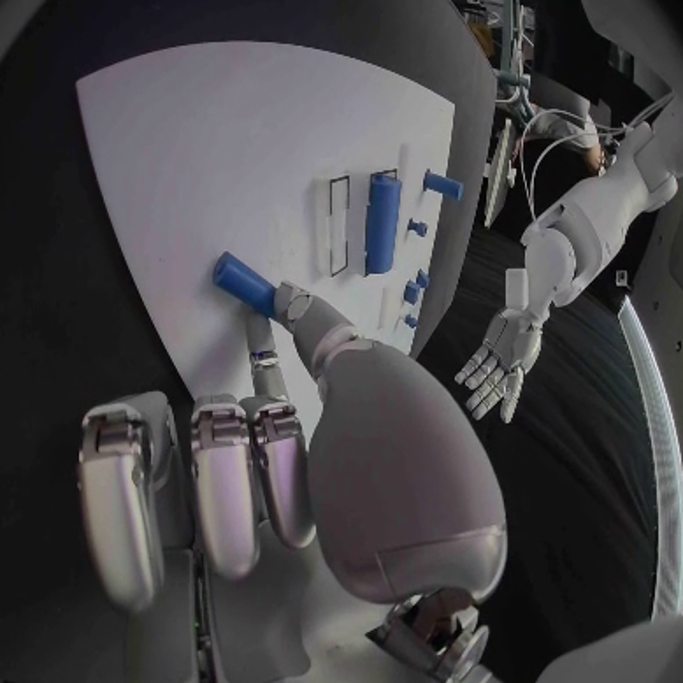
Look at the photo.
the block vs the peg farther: The block.
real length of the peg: 1.5in.
